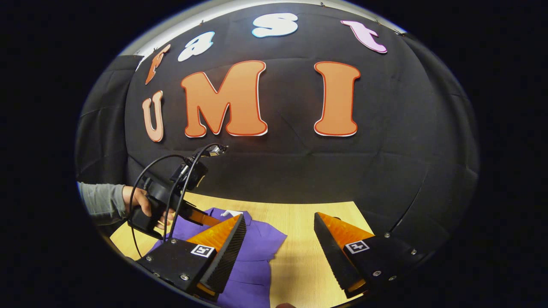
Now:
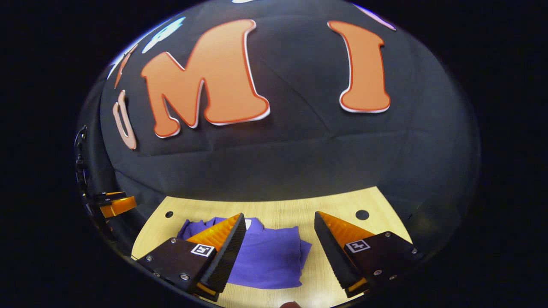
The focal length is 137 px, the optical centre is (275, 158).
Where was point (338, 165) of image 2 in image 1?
[315, 176]
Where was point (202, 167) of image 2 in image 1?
[213, 165]
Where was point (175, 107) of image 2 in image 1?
[206, 118]
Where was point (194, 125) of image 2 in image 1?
[217, 133]
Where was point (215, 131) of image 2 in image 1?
[230, 139]
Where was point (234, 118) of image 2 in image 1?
[244, 133]
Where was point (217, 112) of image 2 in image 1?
[234, 127]
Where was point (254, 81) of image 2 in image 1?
[260, 110]
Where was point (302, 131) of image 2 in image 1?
[287, 147]
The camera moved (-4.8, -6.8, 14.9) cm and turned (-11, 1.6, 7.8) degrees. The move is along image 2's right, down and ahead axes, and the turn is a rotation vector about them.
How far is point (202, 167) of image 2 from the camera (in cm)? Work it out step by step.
Match in image 1: (213, 165)
Lens distortion: too large to triangulate
Estimated depth ≈ 39.9 cm
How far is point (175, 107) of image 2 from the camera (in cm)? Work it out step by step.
Match in image 1: (206, 118)
Lens distortion: too large to triangulate
Estimated depth ≈ 25.4 cm
